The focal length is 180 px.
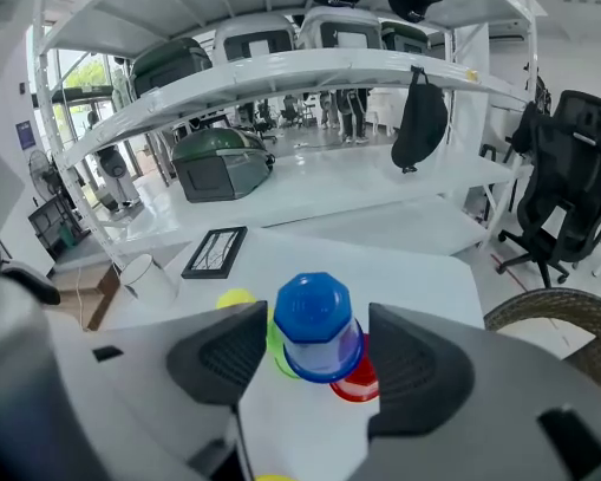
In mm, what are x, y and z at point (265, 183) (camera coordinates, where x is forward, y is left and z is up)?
(686, 144, 224)

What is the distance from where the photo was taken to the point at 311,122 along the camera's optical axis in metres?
3.898

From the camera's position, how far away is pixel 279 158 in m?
0.927

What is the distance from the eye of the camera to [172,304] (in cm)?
31.3

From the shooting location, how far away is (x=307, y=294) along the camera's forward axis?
110mm

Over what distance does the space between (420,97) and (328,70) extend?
0.758ft

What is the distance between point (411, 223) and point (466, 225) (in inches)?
16.42

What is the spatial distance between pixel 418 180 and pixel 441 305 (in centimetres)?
52.2

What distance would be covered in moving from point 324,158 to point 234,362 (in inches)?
35.49

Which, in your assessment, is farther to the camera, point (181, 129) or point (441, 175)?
point (181, 129)

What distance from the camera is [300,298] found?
109 mm

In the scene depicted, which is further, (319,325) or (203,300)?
(203,300)

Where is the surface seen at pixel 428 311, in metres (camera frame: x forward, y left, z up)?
(0.215, -0.180, -0.108)

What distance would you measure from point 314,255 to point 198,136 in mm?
546

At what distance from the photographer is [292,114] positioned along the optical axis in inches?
148.18

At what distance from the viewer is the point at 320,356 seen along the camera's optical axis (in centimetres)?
10.9

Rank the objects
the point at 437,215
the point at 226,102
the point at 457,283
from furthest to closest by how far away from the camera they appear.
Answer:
the point at 437,215 > the point at 226,102 > the point at 457,283

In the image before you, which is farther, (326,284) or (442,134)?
(442,134)

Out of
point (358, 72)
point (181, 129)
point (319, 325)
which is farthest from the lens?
point (181, 129)

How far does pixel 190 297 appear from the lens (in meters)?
0.322

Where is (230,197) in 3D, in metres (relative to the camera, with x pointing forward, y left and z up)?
(0.602, 0.248, 0.145)

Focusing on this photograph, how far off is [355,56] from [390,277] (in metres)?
0.480

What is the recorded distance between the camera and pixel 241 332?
0.074m
